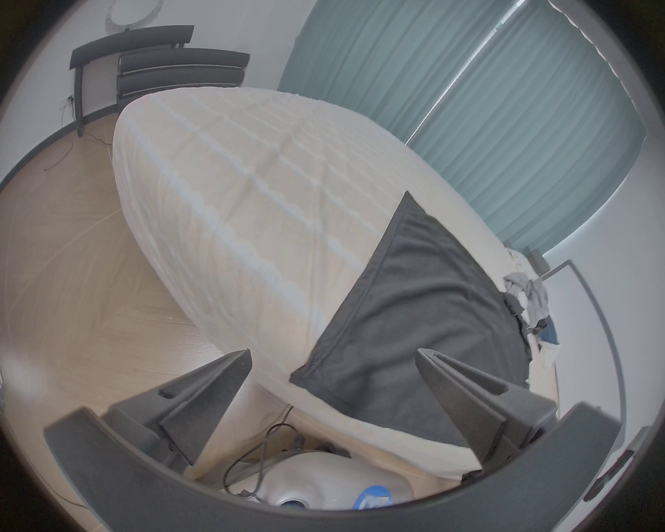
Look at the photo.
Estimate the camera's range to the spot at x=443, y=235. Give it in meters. Roughly 0.360 m from the viewpoint.
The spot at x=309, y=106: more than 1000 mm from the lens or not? no
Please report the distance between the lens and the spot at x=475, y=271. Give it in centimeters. That's 36.3 cm.
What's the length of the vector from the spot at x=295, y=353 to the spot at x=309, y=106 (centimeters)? It comes to 77.1 cm.
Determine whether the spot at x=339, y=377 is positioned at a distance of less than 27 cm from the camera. yes
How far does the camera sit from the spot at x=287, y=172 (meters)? It's about 0.228 m away.
